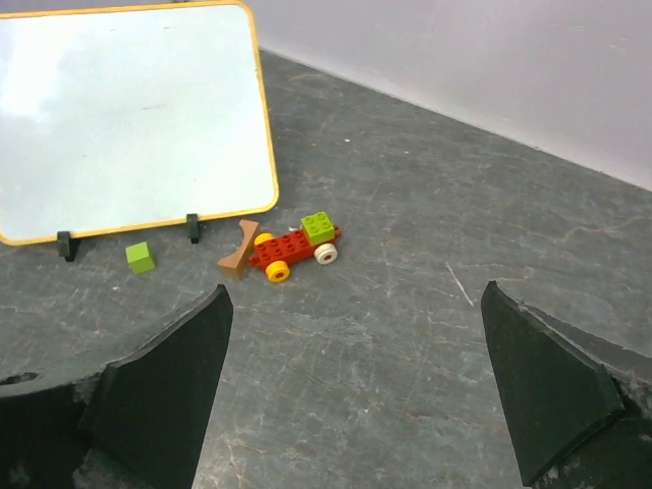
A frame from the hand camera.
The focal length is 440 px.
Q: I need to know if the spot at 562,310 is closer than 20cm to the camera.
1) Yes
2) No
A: 2)
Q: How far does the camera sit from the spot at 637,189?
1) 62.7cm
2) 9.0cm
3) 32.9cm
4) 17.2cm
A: 1)
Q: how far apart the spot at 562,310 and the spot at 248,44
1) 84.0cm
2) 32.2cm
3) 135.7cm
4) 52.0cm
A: 4)
